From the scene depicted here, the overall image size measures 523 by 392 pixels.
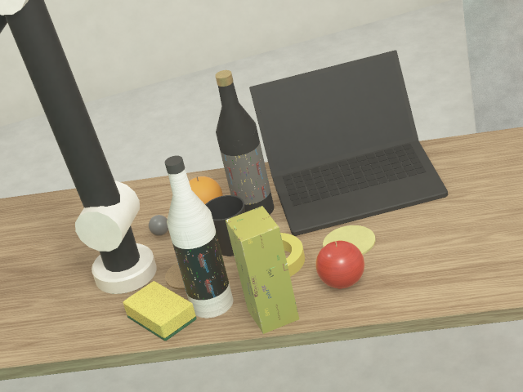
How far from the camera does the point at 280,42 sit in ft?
14.957

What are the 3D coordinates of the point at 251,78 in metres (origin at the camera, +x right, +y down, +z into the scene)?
(-0.036, -0.419, 4.411)

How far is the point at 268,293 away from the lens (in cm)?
203.1

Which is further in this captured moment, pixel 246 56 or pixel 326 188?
pixel 246 56

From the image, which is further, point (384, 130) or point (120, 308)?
point (384, 130)

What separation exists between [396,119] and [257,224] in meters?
0.572

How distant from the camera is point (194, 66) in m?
4.526

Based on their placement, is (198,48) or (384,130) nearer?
(384,130)

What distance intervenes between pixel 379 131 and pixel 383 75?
11.2 centimetres

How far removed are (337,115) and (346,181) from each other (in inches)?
5.83

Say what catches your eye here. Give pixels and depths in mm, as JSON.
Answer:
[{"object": "laptop", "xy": [343, 144], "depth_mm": 2448}, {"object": "box", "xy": [262, 269], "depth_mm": 2003}]

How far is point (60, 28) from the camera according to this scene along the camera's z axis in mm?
4332

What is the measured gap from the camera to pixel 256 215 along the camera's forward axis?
201.6 cm

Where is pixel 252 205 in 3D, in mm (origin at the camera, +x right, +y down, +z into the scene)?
(-16, 18, 2329)

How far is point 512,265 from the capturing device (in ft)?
6.873

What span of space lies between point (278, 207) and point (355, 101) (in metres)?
0.271

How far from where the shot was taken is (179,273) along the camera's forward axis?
225.0cm

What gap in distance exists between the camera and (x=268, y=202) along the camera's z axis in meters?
2.345
